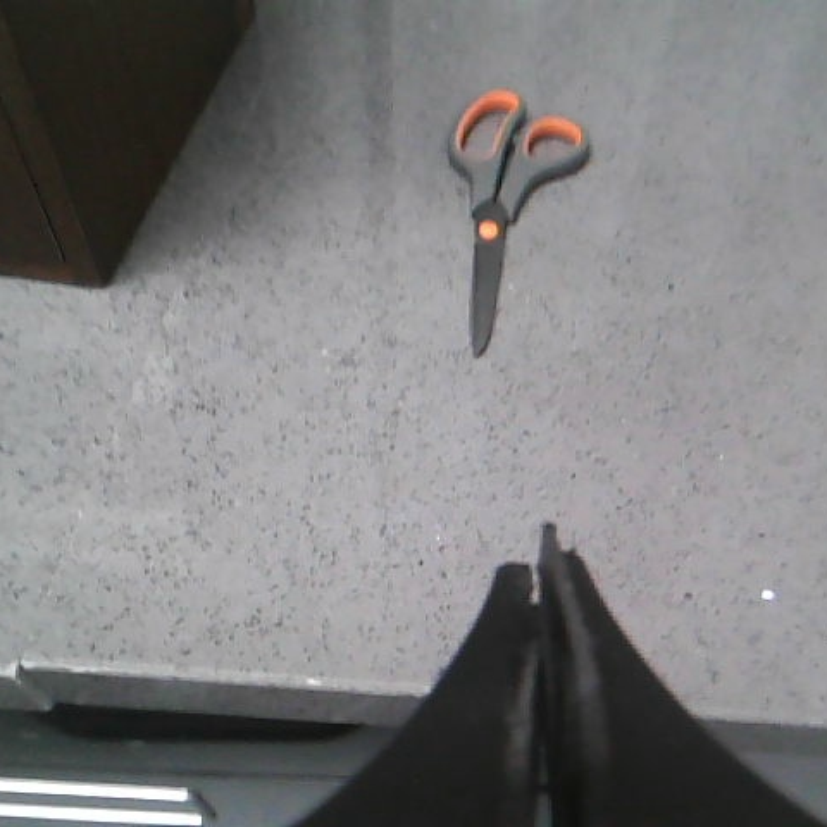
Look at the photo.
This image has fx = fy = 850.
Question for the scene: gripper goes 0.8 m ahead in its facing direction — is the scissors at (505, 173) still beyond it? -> no
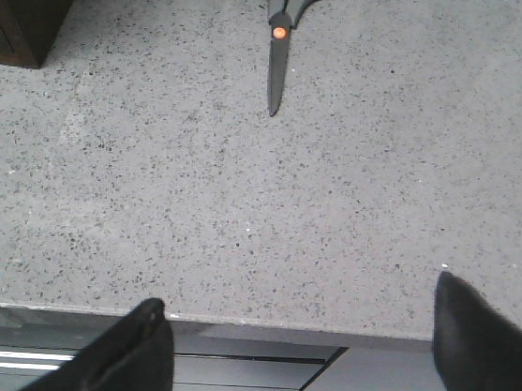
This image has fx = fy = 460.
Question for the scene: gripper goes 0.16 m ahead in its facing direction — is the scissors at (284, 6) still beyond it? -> yes
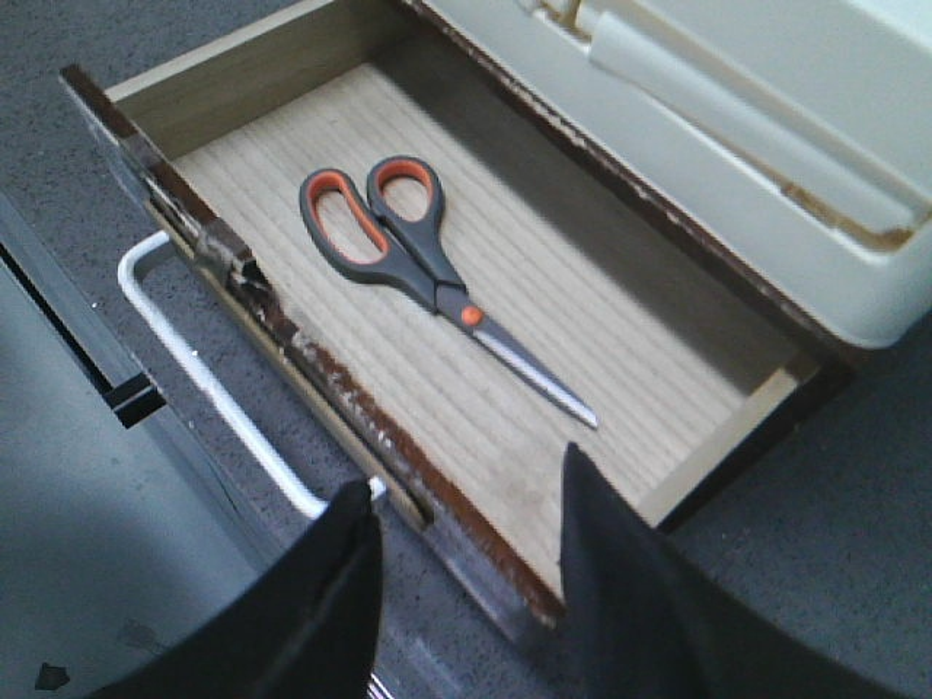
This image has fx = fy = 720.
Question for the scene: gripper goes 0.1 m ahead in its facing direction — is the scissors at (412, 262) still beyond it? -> yes
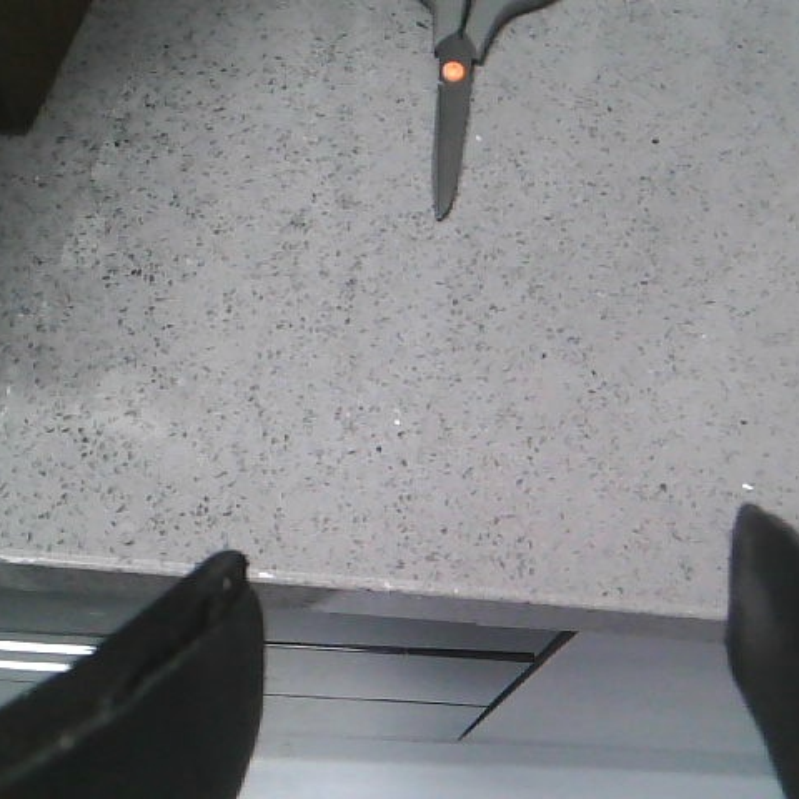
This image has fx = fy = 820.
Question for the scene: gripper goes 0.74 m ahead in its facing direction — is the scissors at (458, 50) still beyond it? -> no
